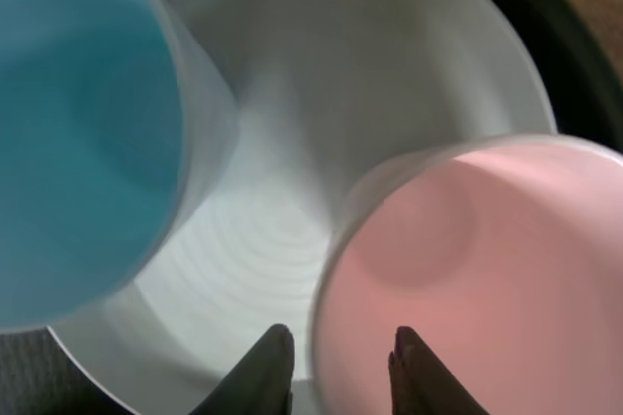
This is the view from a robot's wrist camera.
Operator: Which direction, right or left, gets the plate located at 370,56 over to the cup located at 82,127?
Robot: left
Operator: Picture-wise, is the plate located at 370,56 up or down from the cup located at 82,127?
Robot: up
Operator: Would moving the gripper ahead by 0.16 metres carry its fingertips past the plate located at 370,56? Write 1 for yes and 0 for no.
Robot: 1
